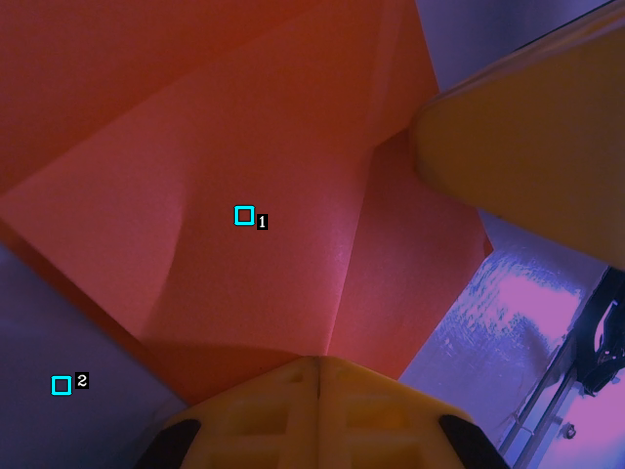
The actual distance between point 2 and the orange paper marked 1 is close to 4.0 centimetres.
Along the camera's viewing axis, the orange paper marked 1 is 7.3 centimetres out.
